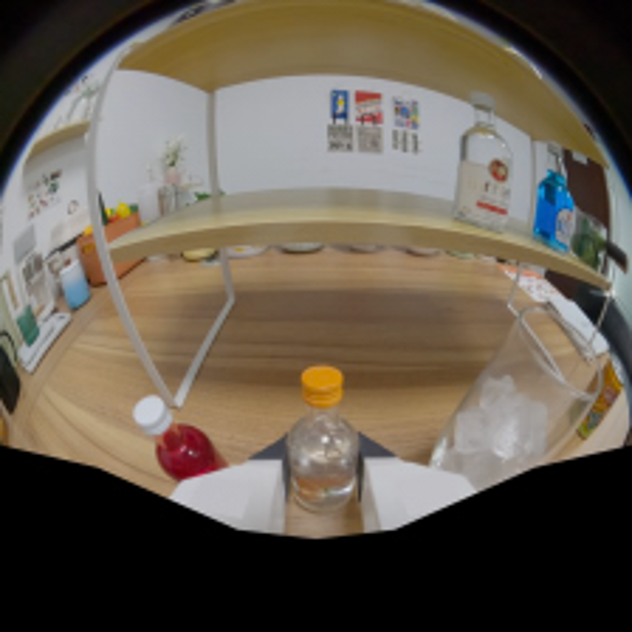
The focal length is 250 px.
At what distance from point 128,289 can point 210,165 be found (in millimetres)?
358

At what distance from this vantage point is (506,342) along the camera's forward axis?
0.079 metres

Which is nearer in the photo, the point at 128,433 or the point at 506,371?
the point at 506,371

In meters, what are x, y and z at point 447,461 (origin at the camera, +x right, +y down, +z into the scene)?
(0.071, 0.078, 0.103)

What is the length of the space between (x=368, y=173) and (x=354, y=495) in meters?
1.920

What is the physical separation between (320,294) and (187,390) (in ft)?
0.761

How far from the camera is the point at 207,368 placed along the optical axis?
0.802 ft

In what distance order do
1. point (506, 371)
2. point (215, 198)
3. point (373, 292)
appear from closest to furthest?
point (506, 371) → point (215, 198) → point (373, 292)

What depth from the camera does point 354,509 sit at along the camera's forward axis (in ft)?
0.420

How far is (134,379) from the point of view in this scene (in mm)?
221

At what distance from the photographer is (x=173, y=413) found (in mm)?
192

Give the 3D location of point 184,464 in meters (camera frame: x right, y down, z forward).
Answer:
(-0.067, 0.075, 0.096)

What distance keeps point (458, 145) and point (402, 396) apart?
84.96 inches

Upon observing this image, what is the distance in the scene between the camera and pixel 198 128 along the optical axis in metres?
1.200

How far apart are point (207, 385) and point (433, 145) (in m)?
2.102

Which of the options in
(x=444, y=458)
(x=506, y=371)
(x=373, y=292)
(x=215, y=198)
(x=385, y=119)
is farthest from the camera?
(x=385, y=119)

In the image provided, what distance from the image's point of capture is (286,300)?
35.9 cm

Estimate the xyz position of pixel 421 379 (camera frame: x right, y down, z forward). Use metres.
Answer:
(0.106, 0.062, 0.227)

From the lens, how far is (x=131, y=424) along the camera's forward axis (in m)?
0.171

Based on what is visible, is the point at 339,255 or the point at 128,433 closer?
the point at 128,433

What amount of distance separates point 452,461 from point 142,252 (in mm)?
203

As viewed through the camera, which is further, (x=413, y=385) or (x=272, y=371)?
(x=272, y=371)

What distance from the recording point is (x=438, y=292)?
0.378m
